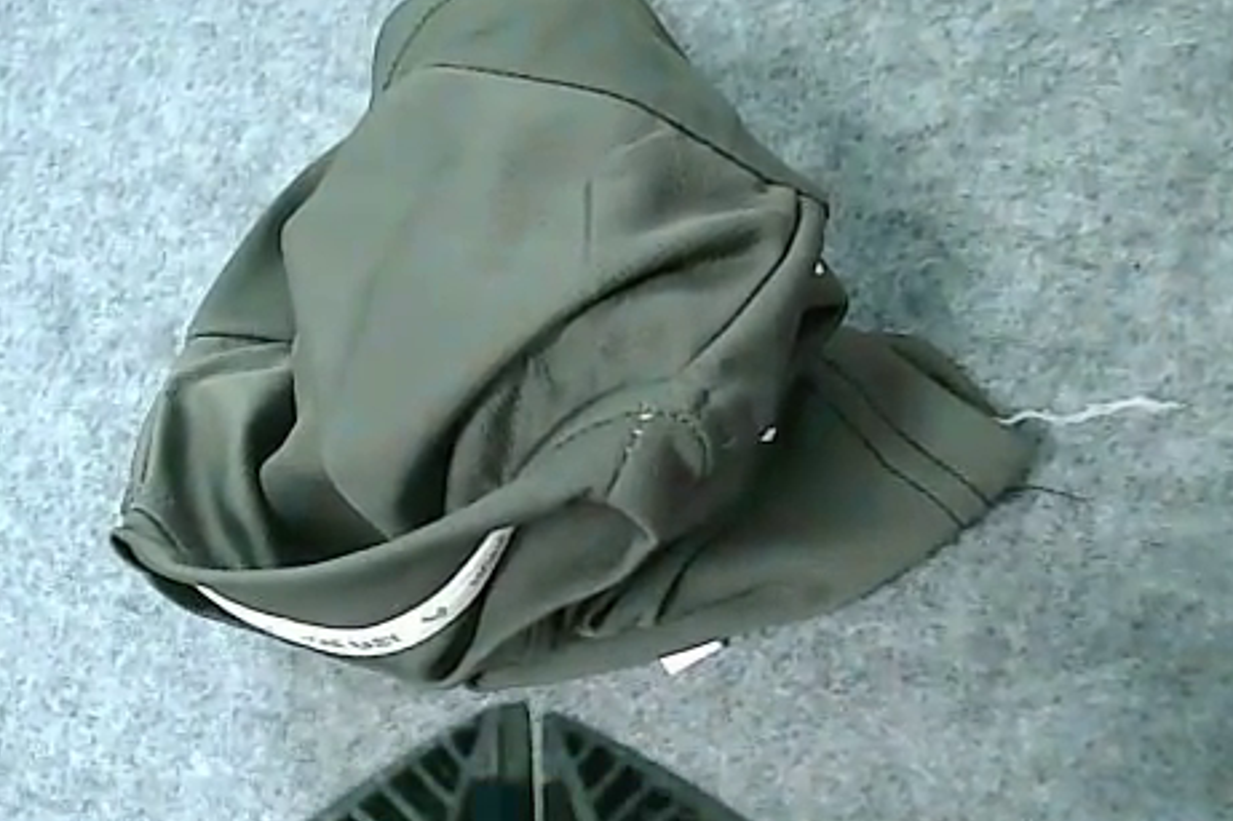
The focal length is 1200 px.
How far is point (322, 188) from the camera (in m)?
0.235
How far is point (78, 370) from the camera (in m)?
0.352
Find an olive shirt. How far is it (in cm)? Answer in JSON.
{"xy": [528, 343], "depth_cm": 19.8}
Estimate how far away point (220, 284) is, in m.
0.297
